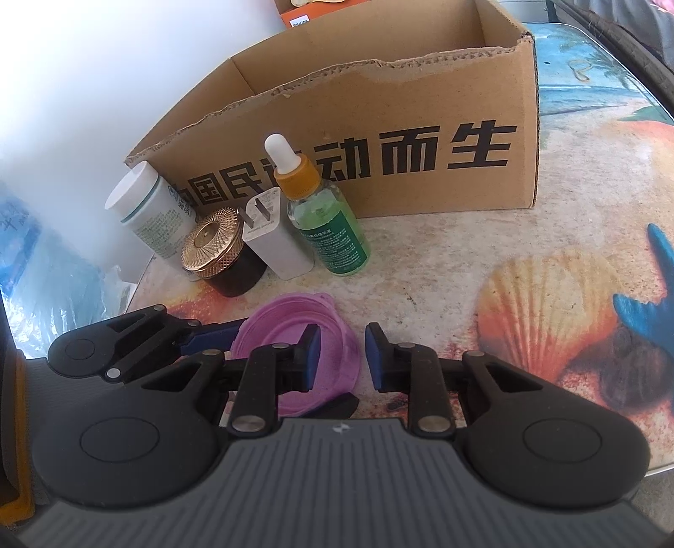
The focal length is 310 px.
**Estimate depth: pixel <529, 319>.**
Roughly 0.142m.

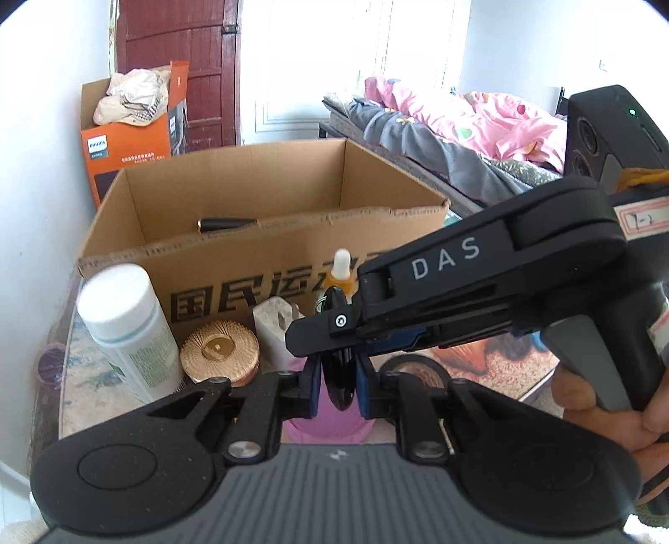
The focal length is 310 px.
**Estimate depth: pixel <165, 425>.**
Roughly 0.060m.

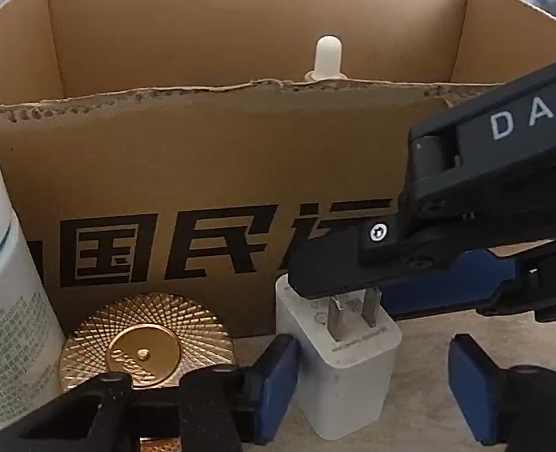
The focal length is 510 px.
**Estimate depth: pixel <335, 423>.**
Roughly 0.169m.

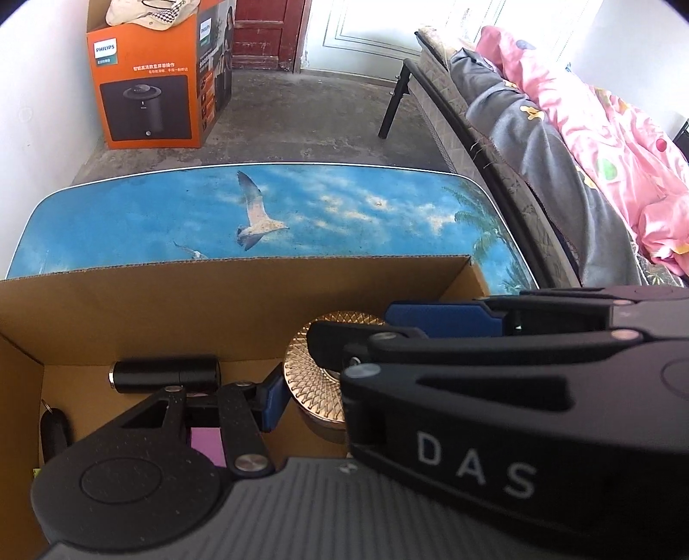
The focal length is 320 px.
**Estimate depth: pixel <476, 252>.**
Roughly 0.334m.

